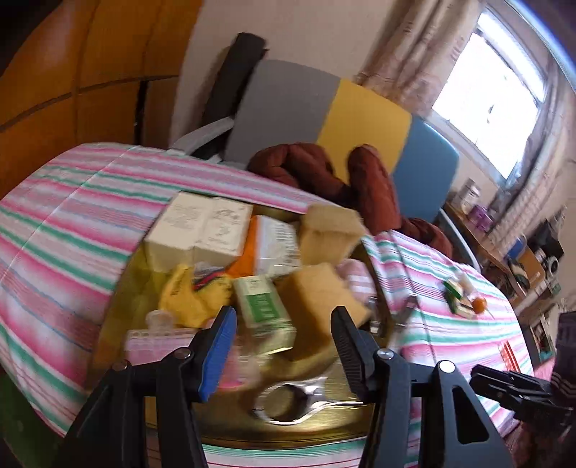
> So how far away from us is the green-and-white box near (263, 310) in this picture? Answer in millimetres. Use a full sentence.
Measured from the camera, the green-and-white box near (263, 310) is 172 millimetres away.
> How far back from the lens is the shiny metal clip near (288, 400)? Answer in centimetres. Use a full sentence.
Relative to the camera, the shiny metal clip near (288, 400) sits at a depth of 16.6 centimetres.
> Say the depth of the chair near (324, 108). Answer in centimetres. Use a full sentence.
The depth of the chair near (324, 108) is 79.1 centimetres.
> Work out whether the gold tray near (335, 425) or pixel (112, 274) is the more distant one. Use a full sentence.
From the camera's viewpoint, the farther of the gold tray near (335, 425) and pixel (112, 274) is pixel (112, 274).
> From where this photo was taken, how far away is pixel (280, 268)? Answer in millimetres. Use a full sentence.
Seen from the camera, pixel (280, 268) lies at a depth of 230 millimetres.
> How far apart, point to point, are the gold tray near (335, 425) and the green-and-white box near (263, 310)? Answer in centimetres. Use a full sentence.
In the real scene, the gold tray near (335, 425) and the green-and-white box near (263, 310) are separated by 14.4 centimetres, point to point.
